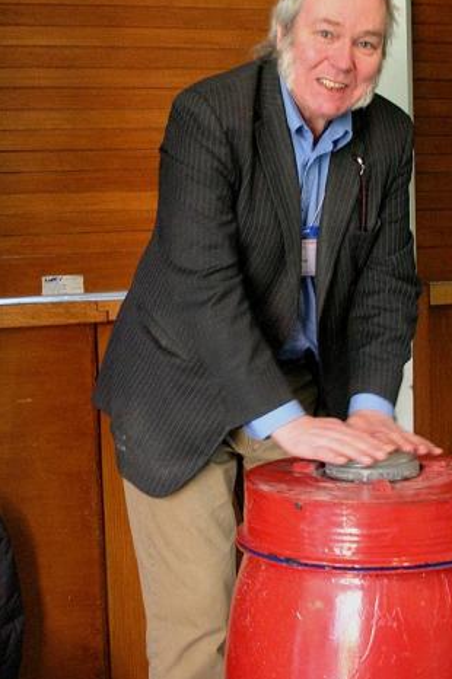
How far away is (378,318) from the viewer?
8.49 feet

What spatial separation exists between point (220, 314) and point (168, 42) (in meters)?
1.06

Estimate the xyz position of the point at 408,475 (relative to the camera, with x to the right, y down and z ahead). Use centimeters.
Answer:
(29, 22, 213)

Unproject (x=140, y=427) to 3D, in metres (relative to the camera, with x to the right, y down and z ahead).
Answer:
(-0.16, 0.16, 2.52)

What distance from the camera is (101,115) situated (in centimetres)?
313

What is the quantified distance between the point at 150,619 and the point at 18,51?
1308 millimetres

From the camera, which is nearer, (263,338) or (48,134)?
(263,338)

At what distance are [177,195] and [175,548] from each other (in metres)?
0.66

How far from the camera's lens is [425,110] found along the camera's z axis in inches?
136

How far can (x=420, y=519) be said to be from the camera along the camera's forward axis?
1.98 m

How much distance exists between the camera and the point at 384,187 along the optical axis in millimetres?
2553

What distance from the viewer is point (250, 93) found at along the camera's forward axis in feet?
7.87

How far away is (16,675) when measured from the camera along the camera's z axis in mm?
2944

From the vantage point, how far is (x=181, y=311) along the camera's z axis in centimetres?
243

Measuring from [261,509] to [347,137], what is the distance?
757 mm

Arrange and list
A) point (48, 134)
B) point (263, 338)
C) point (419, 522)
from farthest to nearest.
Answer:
point (48, 134)
point (263, 338)
point (419, 522)

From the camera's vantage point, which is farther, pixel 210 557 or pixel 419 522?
pixel 210 557

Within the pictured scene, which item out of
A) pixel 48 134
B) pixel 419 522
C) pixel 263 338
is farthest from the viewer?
pixel 48 134

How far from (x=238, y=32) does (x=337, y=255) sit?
94cm

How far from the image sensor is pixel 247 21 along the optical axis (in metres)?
3.23

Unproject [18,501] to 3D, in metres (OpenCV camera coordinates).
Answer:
(-0.47, 0.37, 3.07)

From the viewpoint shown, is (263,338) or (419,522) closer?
(419,522)

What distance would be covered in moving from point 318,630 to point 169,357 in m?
0.68
